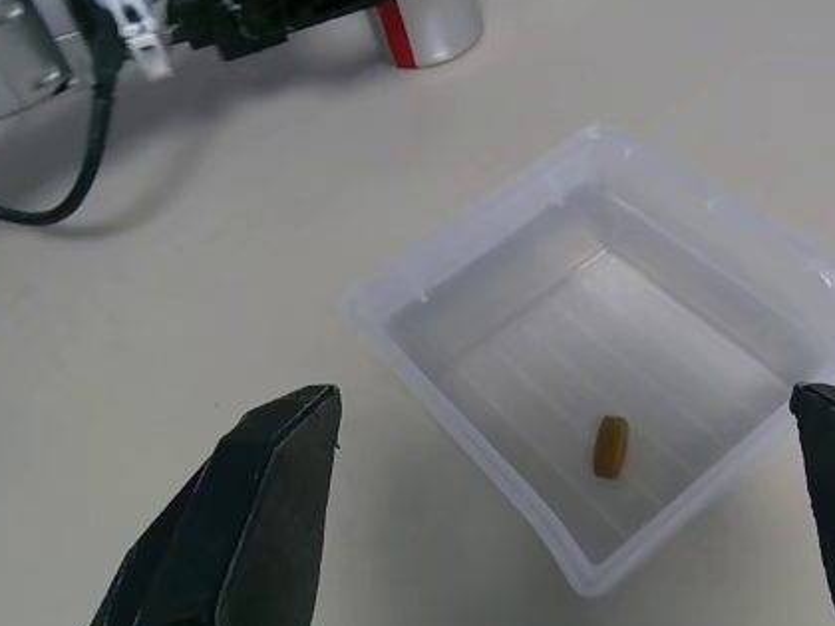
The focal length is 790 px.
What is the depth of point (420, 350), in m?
0.294
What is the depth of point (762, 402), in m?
0.253
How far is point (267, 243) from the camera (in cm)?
35.7
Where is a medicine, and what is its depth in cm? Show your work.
Position in the image: (611, 446)
Edges: (607, 477), (613, 416)
Size in the image = sqrt((613 - 607)**2 + (477 - 416)**2) = 61 px
Real size ~ 1.9 cm
Depth = focal length * real size / size in the image = 790 * 1.9 / 61 = 24.6 cm
